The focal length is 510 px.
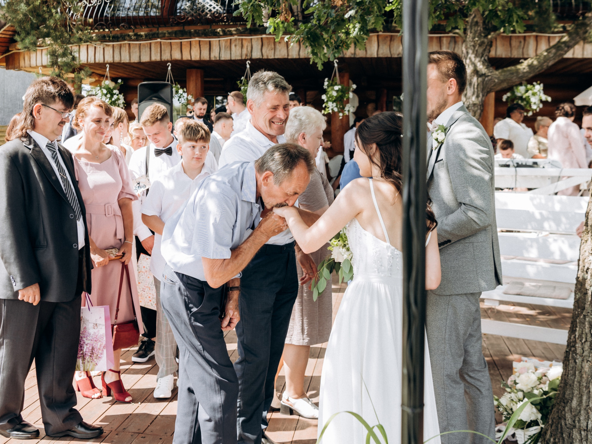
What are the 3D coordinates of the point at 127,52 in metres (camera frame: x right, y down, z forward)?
(-3.10, -3.11, 9.53)

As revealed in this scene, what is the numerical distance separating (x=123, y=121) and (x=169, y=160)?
3.11 ft

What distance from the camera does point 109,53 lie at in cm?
959

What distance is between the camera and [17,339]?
8.82 ft

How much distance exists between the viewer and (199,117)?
23.9 ft

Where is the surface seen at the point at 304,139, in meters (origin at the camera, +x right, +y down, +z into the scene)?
(0.05, -0.48, 2.99)

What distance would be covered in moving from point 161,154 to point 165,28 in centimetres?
670

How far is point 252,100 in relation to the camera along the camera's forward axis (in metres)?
2.91

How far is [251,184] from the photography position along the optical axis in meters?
2.12

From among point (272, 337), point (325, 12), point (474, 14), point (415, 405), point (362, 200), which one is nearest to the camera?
point (415, 405)

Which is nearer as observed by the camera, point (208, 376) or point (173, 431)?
point (208, 376)

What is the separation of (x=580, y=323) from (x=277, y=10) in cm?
290

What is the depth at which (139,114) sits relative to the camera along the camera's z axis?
7.18 metres

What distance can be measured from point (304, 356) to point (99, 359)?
119 centimetres

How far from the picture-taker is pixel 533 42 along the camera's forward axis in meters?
8.50

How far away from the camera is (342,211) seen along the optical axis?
2025 mm

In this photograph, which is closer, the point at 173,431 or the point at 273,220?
the point at 273,220

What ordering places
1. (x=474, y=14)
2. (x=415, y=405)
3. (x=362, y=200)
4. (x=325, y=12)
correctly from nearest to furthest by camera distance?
(x=415, y=405)
(x=362, y=200)
(x=325, y=12)
(x=474, y=14)

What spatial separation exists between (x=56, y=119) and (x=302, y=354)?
6.25ft

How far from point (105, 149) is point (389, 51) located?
6426 mm

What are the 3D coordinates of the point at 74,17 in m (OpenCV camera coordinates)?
(-4.00, -3.68, 9.35)

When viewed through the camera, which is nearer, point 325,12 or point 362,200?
point 362,200

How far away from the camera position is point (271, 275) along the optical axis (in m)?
2.53
